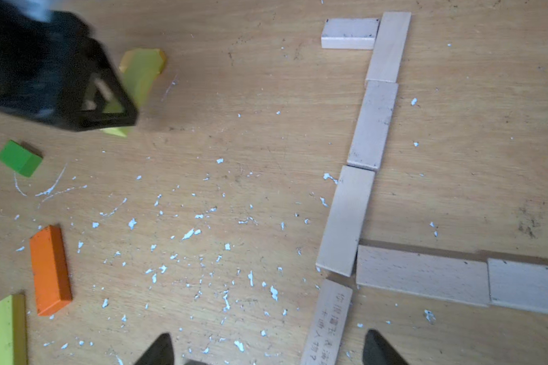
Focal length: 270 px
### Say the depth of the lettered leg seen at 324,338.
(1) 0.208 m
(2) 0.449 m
(1)

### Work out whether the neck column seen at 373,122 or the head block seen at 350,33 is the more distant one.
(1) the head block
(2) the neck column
(1)

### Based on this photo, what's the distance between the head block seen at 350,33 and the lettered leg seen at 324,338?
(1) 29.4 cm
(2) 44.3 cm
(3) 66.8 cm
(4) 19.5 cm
(1)

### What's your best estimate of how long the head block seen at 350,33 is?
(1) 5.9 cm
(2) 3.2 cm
(1)

